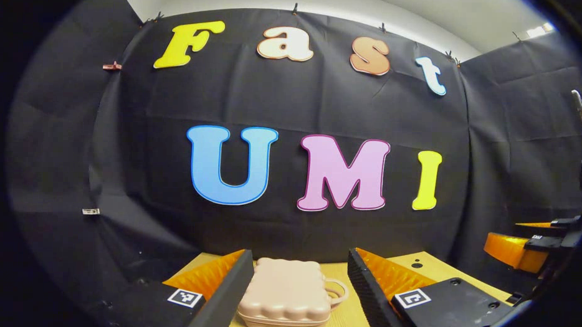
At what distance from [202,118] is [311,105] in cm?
41.6

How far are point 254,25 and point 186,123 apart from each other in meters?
0.594

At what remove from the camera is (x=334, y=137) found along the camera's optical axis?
74.6cm

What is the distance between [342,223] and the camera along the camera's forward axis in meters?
0.751

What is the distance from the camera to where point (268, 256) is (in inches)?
29.28

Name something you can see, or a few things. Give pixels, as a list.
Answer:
- small pale pink suitcase (284, 296)

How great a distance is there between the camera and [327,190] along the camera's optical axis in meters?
0.739

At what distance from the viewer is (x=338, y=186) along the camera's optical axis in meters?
0.734

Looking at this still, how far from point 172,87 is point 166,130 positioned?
0.207m

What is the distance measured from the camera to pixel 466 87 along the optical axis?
0.793 m

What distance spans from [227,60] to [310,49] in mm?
356

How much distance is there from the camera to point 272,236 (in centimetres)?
73.9

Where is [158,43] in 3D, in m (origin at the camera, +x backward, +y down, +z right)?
(-0.659, -0.667, -0.683)

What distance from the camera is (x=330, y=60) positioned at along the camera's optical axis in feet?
2.460

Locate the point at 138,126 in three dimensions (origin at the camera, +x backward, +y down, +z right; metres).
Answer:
(-0.665, -0.173, -0.661)
